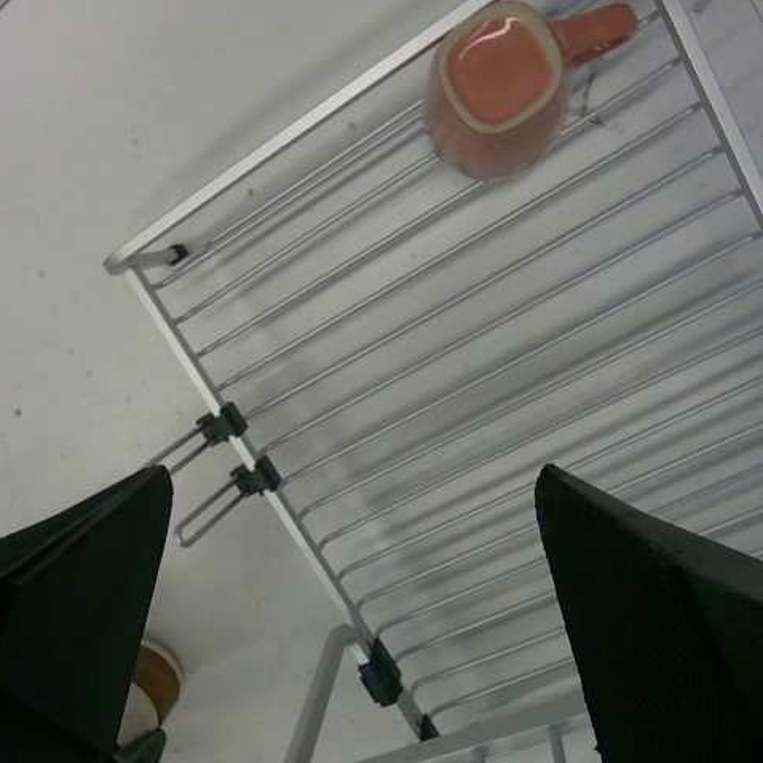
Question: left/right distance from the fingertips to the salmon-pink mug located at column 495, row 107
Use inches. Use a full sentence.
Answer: The lateral shift required before the jaws line up with the salmon-pink mug located at column 495, row 107 is 2.2in to the right.

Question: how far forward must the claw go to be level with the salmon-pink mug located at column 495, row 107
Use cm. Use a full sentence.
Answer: The forward offset of the salmon-pink mug located at column 495, row 107 from the gripper's fingertips along the approach axis is 15.4cm.

